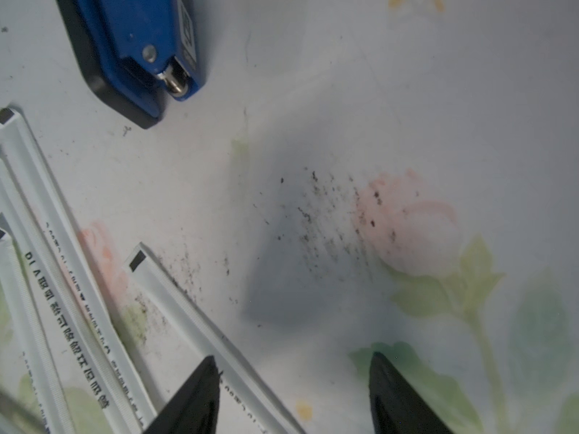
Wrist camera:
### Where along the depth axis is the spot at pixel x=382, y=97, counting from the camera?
105 millimetres

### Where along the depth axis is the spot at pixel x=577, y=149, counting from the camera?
91 millimetres

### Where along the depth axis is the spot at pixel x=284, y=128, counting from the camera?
113 millimetres

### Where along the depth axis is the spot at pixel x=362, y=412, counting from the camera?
103 millimetres

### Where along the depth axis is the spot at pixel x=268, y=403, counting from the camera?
112 millimetres

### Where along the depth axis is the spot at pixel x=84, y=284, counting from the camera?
135 millimetres

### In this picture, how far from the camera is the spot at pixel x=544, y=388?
91 millimetres

